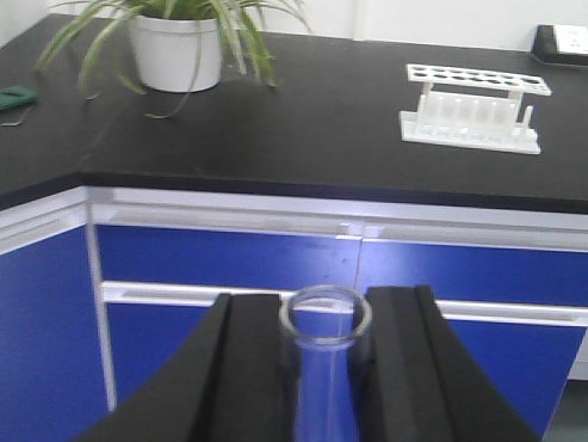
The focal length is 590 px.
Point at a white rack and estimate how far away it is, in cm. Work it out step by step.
Position in the image: (449, 118)
Edge pixels: (470, 146), (478, 71)
Apparent size = √((478 - 470)² + (146 - 71)²) = 75 px
Real size ≈ 12.3 cm
Depth = focal length · real size / apparent size = 590 · 12.3 / 75 = 96.8 cm
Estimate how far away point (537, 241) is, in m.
0.886
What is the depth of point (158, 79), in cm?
102.0
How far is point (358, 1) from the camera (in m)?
1.388
